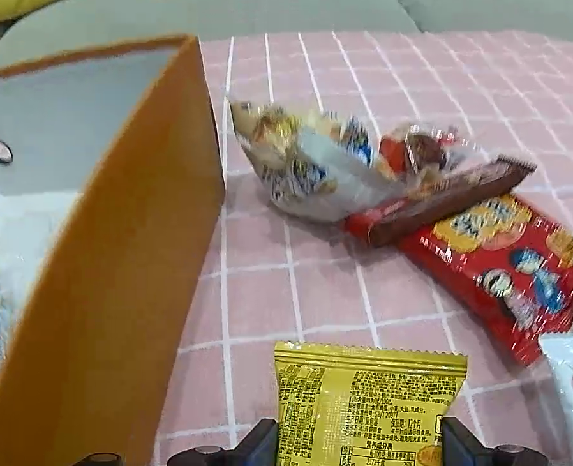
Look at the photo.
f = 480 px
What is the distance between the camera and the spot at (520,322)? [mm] 209
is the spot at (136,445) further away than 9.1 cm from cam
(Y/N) Y
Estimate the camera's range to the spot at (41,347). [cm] 12.9
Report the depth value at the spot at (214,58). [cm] 49.1
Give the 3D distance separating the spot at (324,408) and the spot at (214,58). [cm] 43.8
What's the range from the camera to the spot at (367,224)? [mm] 257
